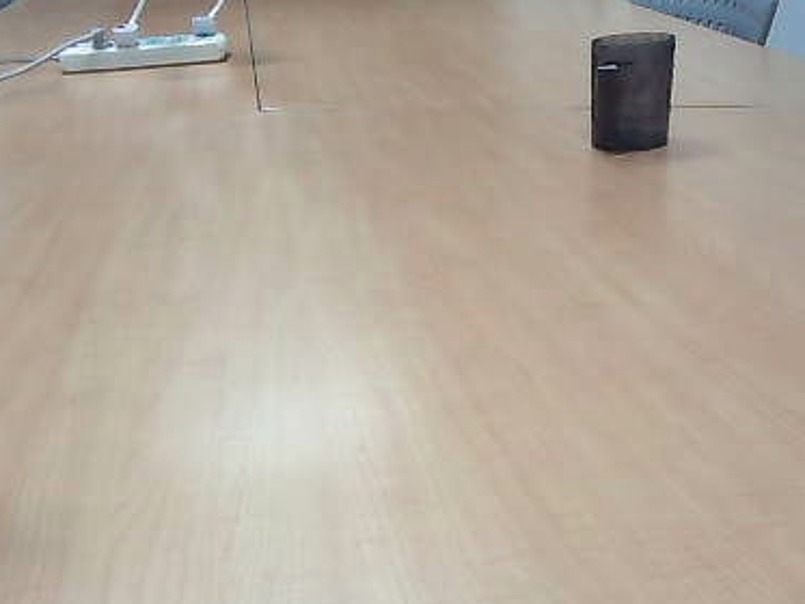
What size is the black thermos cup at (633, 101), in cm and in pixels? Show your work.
Real size ≈ 10.1 cm
Endpoints: (633, 33), (633, 149)
Size in the image = 149 - 33 = 116 px
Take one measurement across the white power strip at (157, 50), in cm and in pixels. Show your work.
Real size ≈ 27.2 cm
Endpoints: (59, 58), (226, 45)
Size in the image = √((226 - 59)² + (58 - 45)²) = 168 px
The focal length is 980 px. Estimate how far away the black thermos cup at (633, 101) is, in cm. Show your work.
Distance from the camera = focal length × real size / size in the image = 980 × 10.1 / 116 = 85.3 cm
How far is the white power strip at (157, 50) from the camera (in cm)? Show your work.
Distance from the camera = focal length × real size / size in the image = 980 × 27.2 / 168 = 158.7 cm
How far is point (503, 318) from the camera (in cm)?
59.1
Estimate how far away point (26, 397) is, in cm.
54.9
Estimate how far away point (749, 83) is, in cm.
112.9
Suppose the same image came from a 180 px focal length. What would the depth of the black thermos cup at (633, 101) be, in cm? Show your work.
Distance from the camera = focal length × real size / size in the image = 180 × 10.1 / 116 = 15.7 cm
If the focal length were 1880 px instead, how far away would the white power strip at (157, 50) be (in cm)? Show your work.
Distance from the camera = focal length × real size / size in the image = 1880 × 27.2 / 168 = 304.4 cm
